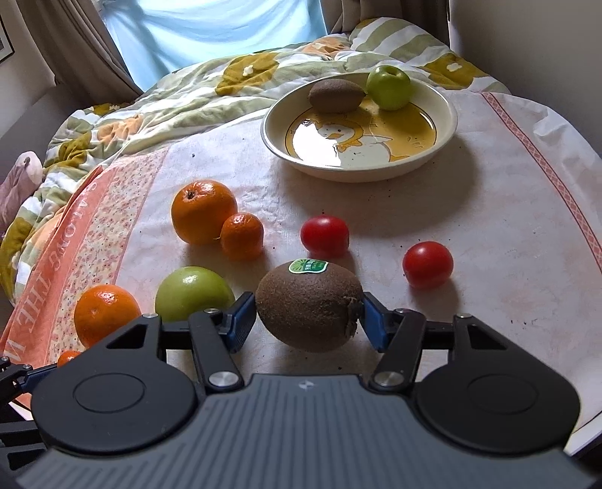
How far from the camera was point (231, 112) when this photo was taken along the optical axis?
767 millimetres

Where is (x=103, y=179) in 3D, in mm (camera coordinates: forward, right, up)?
(378, -337, 87)

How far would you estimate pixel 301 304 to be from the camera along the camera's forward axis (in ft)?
0.39

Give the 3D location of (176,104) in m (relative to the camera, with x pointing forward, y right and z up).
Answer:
(0.914, -0.489, 0.483)

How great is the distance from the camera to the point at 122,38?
1075mm

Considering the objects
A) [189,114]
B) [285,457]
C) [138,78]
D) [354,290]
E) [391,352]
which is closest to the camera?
[285,457]

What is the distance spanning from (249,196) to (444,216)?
17.6 centimetres

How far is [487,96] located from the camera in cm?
28.4

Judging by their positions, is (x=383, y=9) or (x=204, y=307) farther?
(x=383, y=9)

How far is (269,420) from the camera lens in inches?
1.74

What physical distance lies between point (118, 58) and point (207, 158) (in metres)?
1.51

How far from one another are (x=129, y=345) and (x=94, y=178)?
18.63 inches

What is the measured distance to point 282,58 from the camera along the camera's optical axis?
820 mm

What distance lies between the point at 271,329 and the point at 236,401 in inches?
3.07

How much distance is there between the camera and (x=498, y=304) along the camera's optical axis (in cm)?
15.2

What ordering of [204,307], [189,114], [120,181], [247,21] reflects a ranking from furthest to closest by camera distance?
[247,21], [189,114], [120,181], [204,307]

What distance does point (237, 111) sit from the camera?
2.507 feet

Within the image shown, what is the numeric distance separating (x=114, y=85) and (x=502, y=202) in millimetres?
1774

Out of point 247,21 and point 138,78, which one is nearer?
point 247,21

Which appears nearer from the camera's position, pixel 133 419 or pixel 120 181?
pixel 133 419

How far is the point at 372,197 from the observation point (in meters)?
0.23

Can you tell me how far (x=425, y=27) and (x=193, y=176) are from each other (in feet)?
4.54

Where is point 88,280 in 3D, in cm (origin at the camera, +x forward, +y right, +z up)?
(24.9, -24.8, -5.6)
